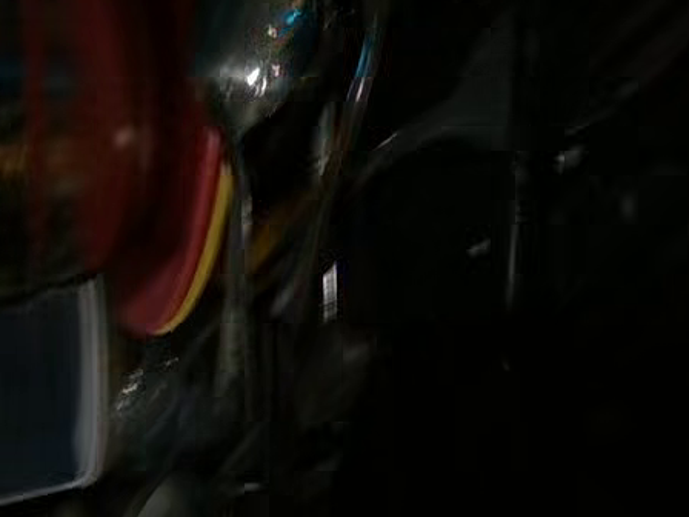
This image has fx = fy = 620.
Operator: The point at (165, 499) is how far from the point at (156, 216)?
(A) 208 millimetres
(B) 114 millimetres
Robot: B
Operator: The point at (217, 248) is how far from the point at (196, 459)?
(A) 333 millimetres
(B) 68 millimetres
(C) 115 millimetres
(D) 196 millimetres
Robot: C
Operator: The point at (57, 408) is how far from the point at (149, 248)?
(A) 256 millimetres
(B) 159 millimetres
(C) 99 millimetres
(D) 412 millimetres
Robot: A
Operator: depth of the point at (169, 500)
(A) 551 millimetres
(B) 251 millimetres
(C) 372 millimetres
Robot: B
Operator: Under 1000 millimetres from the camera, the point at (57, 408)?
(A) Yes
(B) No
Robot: A
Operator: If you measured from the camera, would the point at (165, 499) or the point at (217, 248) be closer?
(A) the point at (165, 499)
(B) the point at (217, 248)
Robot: B
